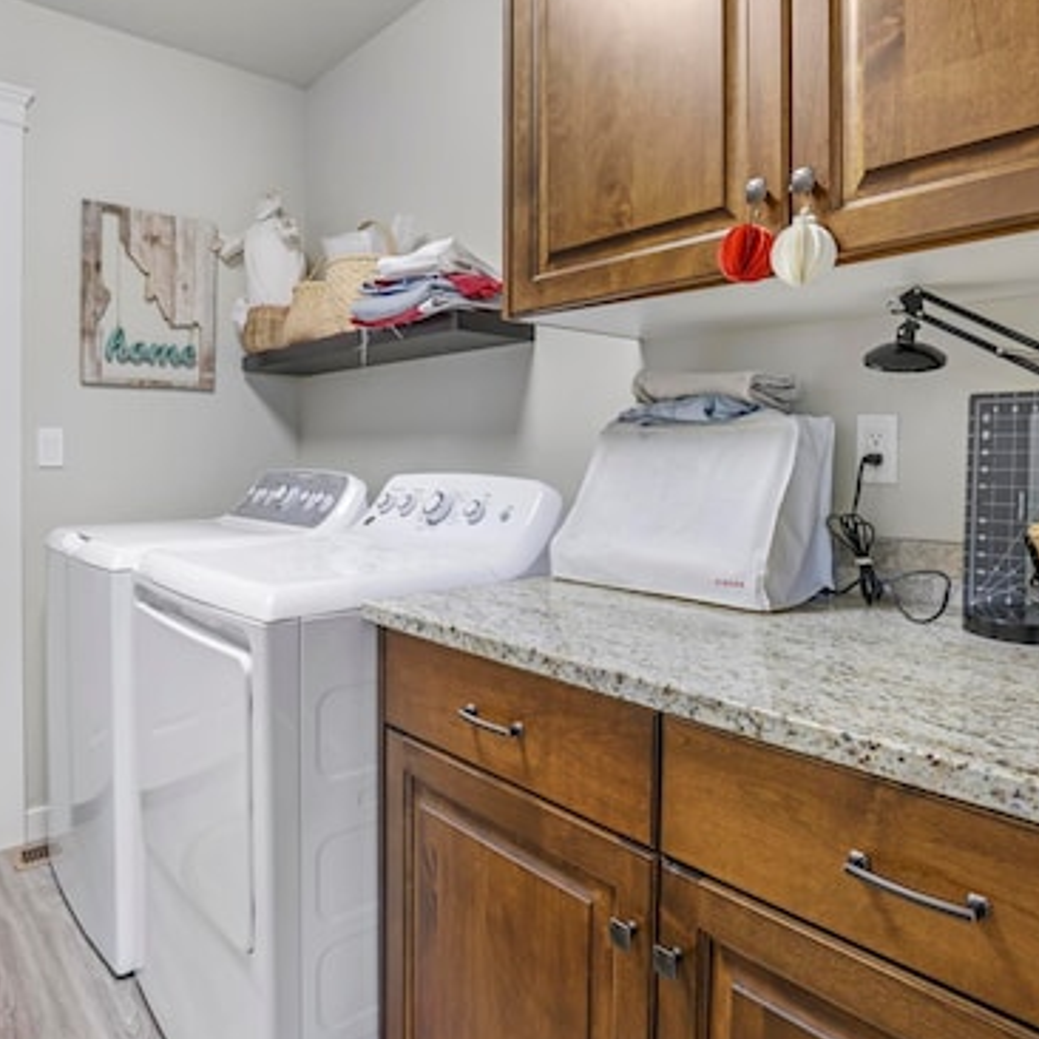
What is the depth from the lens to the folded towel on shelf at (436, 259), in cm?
195.2
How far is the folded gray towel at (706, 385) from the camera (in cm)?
146.3
